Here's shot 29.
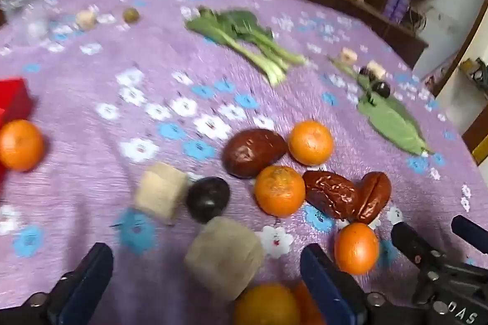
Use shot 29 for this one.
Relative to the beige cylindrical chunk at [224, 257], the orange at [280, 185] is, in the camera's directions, 3.5 cm to the right, 3.2 cm up and 3.1 cm forward.
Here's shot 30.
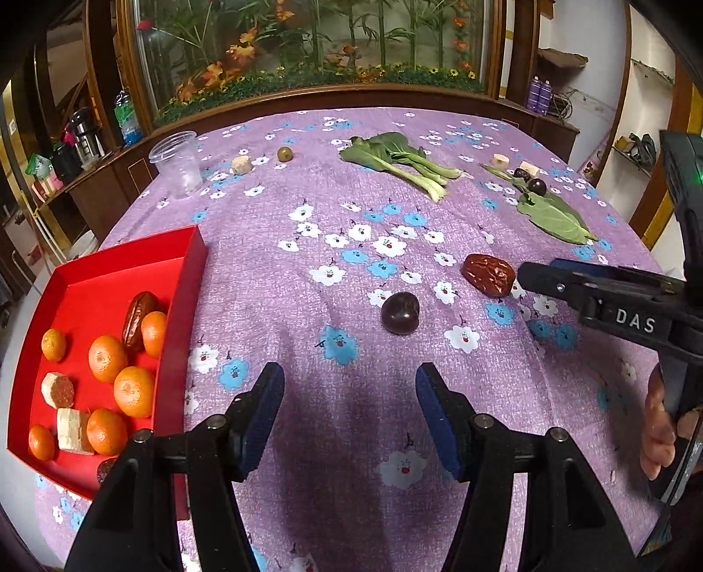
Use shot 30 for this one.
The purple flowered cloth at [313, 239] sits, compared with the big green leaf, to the left in the photo.
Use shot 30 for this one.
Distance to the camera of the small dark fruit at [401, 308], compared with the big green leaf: closer.
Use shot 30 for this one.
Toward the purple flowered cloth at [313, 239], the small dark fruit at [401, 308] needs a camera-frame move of 6.6 cm to the left, 6.0 cm up and 7.3 cm forward.
